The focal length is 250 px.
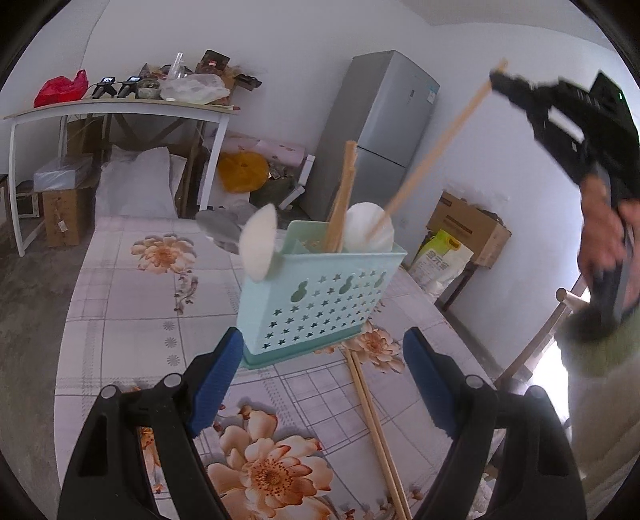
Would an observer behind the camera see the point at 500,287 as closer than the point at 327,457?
No

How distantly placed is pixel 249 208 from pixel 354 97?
128.4 cm

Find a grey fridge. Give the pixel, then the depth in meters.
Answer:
(380, 132), 1.621 meters

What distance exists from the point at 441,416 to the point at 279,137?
2.24 m

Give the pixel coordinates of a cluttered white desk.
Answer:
[119,107]

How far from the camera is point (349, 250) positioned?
275 mm

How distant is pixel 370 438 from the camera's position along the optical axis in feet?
0.69

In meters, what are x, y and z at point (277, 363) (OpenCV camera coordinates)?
(-0.048, 0.106, 0.260)

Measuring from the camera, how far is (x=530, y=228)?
1102 mm

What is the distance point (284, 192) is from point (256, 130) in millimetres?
615

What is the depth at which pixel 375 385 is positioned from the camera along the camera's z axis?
0.28 metres

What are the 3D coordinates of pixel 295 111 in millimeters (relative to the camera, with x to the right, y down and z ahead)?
(-217, -1369, 1816)

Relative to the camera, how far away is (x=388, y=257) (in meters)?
0.27

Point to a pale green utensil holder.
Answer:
(315, 296)

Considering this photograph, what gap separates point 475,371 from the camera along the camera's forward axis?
0.36m

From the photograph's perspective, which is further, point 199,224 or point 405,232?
point 405,232

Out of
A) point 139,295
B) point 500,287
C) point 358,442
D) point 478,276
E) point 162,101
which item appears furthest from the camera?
point 478,276

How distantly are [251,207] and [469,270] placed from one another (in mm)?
1430

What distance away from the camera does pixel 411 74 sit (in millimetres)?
1362

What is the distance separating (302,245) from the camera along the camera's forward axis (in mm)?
260

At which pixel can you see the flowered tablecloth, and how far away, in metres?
(132, 303), 0.237 metres
